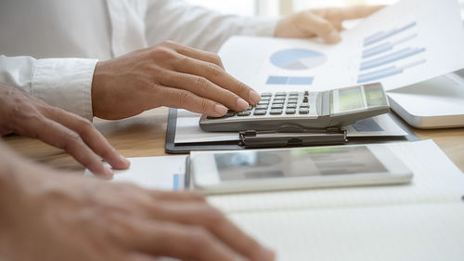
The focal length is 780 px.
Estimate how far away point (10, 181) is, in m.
0.508
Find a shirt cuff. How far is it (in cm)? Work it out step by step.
Position in the image: (65, 84)
Endpoints: (35, 68), (91, 97)
Apparent size = sqrt((91 - 35)**2 + (97 - 68)**2) = 63 px
Real size ~ 6.3 cm
Distance = focal length * real size / apparent size = 780 * 6.3 / 63 = 78.0 cm
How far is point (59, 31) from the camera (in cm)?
102.4
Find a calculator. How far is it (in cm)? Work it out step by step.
Position in the image: (303, 110)
Endpoints: (199, 125), (387, 99)
Apparent size = sqrt((387 - 199)**2 + (125 - 99)**2) = 190 px
Real size ~ 17.8 cm
Distance = focal length * real size / apparent size = 780 * 17.8 / 190 = 73.1 cm
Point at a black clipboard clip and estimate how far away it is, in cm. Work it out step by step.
Position in the image: (291, 138)
Endpoints: (238, 141), (346, 137)
Apparent size = sqrt((346 - 238)**2 + (141 - 137)**2) = 108 px
Real size ~ 9.8 cm
Distance = focal length * real size / apparent size = 780 * 9.8 / 108 = 70.8 cm
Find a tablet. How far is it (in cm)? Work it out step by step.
Position in the image: (295, 168)
Endpoints: (189, 170), (405, 166)
Apparent size = sqrt((405 - 189)**2 + (170 - 166)**2) = 216 px
Real size ~ 17.6 cm
Distance = focal length * real size / apparent size = 780 * 17.6 / 216 = 63.6 cm
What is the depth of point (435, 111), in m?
0.760
